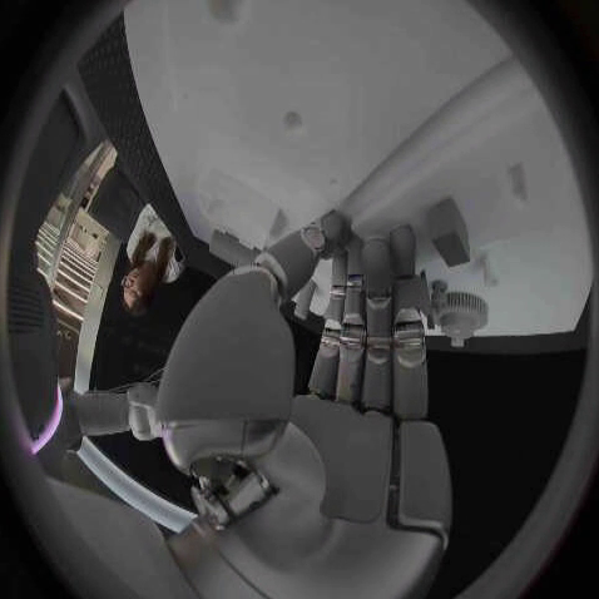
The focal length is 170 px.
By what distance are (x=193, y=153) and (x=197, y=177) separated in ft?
0.079

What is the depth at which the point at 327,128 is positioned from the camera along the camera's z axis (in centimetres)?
5.4

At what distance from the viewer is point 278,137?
6.6 centimetres

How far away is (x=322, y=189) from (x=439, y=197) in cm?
5.8

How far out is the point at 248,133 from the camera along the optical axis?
0.068m

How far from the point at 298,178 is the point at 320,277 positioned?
94mm

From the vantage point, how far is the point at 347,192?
77mm

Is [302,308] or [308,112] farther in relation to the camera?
[302,308]

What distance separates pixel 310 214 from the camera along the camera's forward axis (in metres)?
0.111

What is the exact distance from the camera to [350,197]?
0.086 m

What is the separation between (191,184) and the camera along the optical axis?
0.123 meters

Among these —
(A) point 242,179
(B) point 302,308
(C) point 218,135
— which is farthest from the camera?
(B) point 302,308

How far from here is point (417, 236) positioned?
0.079 metres

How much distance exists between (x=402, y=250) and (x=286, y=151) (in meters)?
0.076

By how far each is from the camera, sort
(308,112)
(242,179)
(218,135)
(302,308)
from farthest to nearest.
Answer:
(302,308), (242,179), (218,135), (308,112)

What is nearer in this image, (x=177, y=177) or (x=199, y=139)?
(x=199, y=139)

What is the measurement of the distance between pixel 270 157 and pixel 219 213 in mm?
71

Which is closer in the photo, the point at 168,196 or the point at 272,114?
the point at 272,114

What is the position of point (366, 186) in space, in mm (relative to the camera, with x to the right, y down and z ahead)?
(34, -46, 75)

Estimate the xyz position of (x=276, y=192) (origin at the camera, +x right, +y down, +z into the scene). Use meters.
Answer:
(-0.015, -0.056, 0.103)

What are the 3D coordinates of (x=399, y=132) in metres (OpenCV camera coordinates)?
(0.035, -0.048, 0.043)

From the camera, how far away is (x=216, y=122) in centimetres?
6.5

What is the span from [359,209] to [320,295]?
0.123 m
